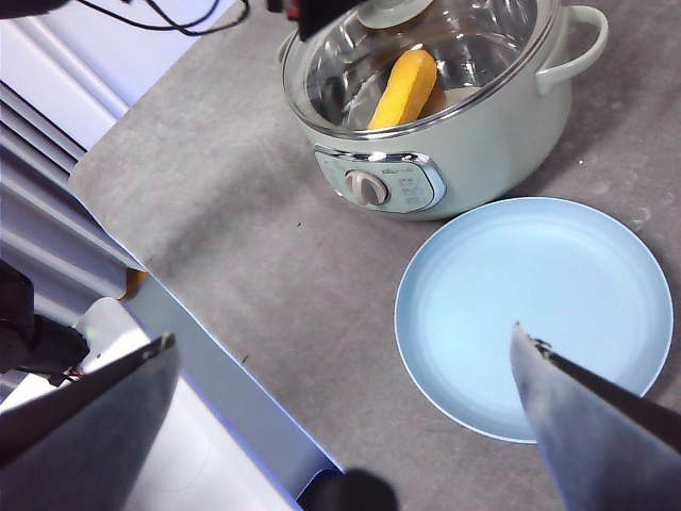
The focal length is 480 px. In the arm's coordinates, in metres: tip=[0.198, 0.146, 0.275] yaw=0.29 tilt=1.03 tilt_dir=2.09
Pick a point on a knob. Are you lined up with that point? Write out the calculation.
Knob: pixel (369, 191)
Going straight down, the gripper lands at: (476, 499)
Gap right in the image ≈ -0.046 m
Gap up in the image ≈ 0.228 m
Image right, in the arm's axes = (cos(yaw), sin(yaw)) = (cos(0.29), sin(0.29)) = (0.958, 0.286)
Image up, in the arm's axes = (-sin(yaw), cos(yaw)) = (-0.286, 0.958)
Move = gap right × image right + gap up × image up = -0.046 × (0.958, 0.286) + 0.228 × (-0.286, 0.958) = (-0.109, 0.205) m
Target = tip + move = (0.198, 0.146) + (-0.109, 0.205) = (0.089, 0.351) m
Distance to move = √((-0.109)² + 0.205²) = 0.232 m
Lined up (within 0.02 m)? 0.232 ≥ 0.02, so no
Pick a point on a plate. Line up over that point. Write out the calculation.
Plate: pixel (551, 265)
Going straight down, the gripper lands at: (476, 499)
Gap right in the image ≈ 0.088 m
Gap up in the image ≈ 0.168 m
Image right, in the arm's axes = (cos(yaw), sin(yaw)) = (cos(0.29), sin(0.29)) = (0.958, 0.286)
Image up, in the arm's axes = (-sin(yaw), cos(yaw)) = (-0.286, 0.958)
Move = gap right × image right + gap up × image up = 0.088 × (0.958, 0.286) + 0.168 × (-0.286, 0.958) = (0.036, 0.186) m
Target = tip + move = (0.198, 0.146) + (0.036, 0.186) = (0.234, 0.332) m
Distance to move = √(0.036² + 0.186²) = 0.189 m
Lined up to begin with (within 0.02 m)? 0.189 ≥ 0.02, so no
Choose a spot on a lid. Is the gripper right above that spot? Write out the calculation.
Lid: pixel (479, 39)
Going straight down, the gripper lands at: (476, 499)
Gap right in the image ≈ 0.070 m
Gap up in the image ≈ 0.391 m
Image right, in the arm's axes = (cos(yaw), sin(yaw)) = (cos(0.29), sin(0.29)) = (0.958, 0.286)
Image up, in the arm's axes = (-sin(yaw), cos(yaw)) = (-0.286, 0.958)
Move = gap right × image right + gap up × image up = 0.070 × (0.958, 0.286) + 0.391 × (-0.286, 0.958) = (-0.045, 0.395) m
Target = tip + move = (0.198, 0.146) + (-0.045, 0.395) = (0.153, 0.541) m
Distance to move = √((-0.045)² + 0.395²) = 0.398 m
Lined up (within 0.02 m)? 0.398 ≥ 0.02, so no
